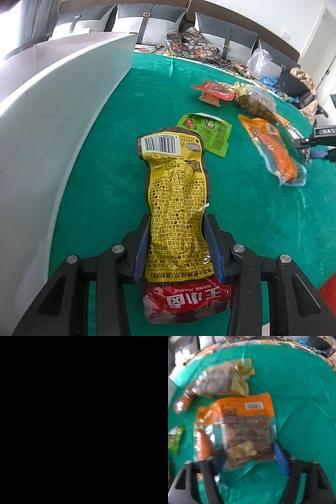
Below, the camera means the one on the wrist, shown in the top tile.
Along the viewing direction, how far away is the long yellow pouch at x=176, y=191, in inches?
4.5 in

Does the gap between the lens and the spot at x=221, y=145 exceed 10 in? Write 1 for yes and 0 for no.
0

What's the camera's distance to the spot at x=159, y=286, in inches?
3.0 in

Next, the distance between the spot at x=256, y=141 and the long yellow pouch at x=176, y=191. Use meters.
0.195 m

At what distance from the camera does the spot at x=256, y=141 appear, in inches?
9.2 in

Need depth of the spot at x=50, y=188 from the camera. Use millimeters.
101 mm

